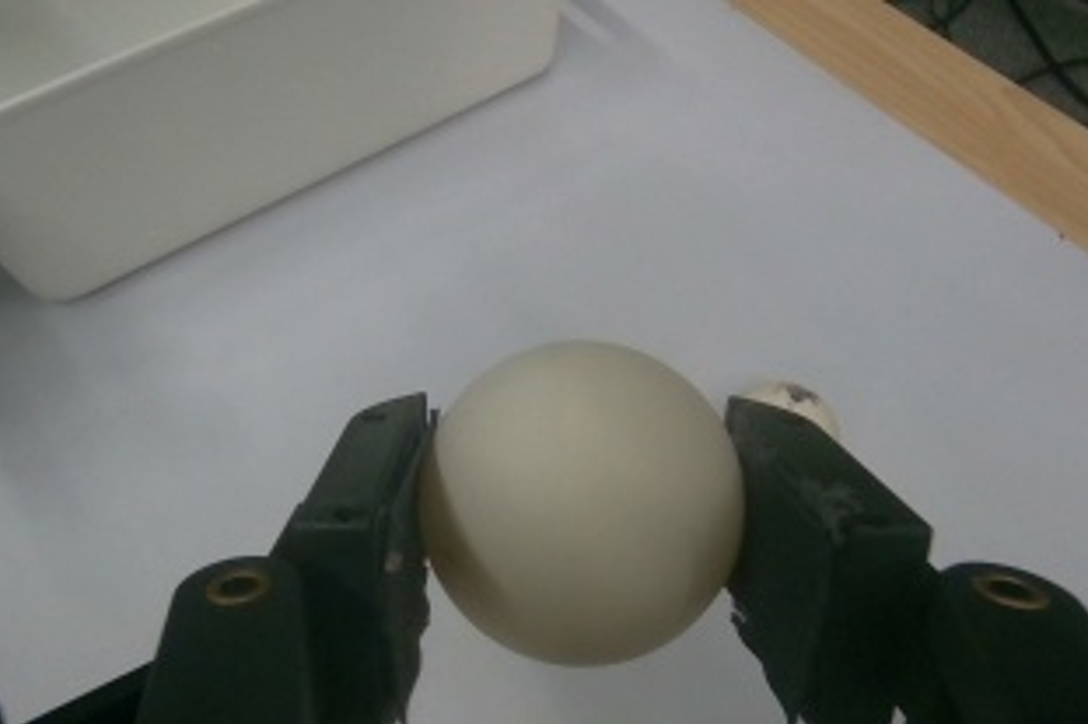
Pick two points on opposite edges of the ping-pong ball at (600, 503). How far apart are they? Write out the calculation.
Real size ~ 3.4 cm
Endpoints: (421, 503), (743, 503)
Size in the image = 743 - 421 = 322 px
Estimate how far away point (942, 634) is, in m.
0.061
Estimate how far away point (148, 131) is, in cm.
26.9
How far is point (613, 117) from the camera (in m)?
0.366
